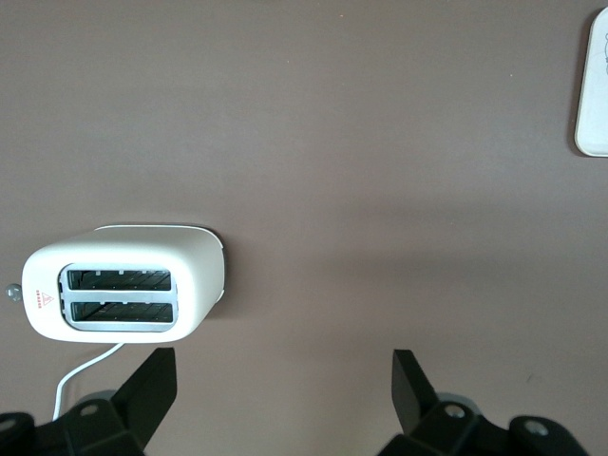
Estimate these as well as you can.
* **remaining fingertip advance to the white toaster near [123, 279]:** 0.340 m
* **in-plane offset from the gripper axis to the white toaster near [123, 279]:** left: 0.245 m, then down: 0.034 m
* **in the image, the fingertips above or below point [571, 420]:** above
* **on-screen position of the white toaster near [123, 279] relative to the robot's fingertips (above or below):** above
